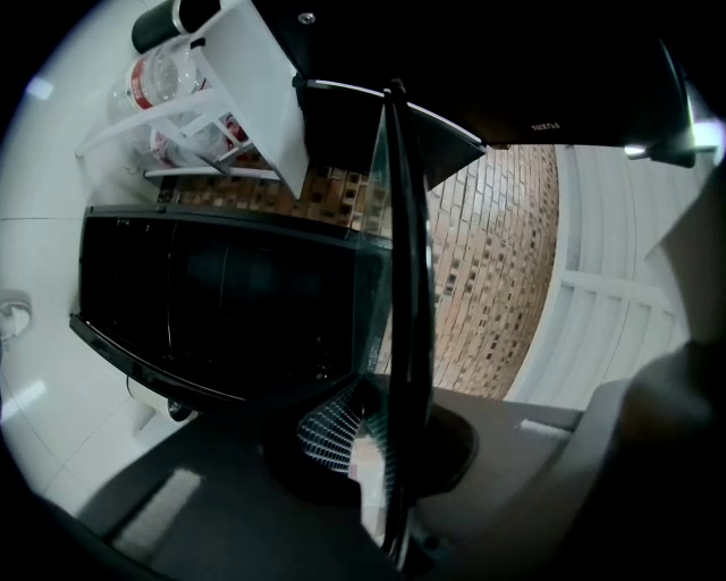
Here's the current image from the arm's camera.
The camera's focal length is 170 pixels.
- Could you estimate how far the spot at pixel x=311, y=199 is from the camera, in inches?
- 24.0 in, roughly.
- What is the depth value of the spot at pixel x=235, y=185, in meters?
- It's about 0.549 m away.
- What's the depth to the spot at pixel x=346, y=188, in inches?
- 24.4 in from the camera.
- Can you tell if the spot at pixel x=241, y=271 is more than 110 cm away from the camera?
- no
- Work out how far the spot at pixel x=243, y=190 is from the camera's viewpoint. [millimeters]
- It's roughly 560 mm from the lens.
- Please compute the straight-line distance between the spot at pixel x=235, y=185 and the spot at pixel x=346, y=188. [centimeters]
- That's roughly 47.1 cm.
